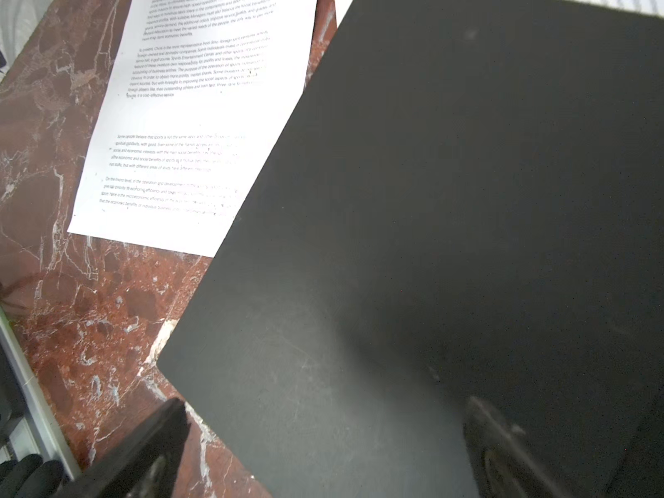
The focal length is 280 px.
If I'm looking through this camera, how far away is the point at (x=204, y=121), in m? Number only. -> 0.224
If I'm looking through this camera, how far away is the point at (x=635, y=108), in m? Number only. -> 0.144
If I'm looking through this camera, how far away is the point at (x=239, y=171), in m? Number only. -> 0.206
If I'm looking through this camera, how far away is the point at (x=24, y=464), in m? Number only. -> 0.195
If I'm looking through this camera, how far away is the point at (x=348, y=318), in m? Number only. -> 0.166
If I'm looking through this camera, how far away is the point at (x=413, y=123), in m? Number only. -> 0.174
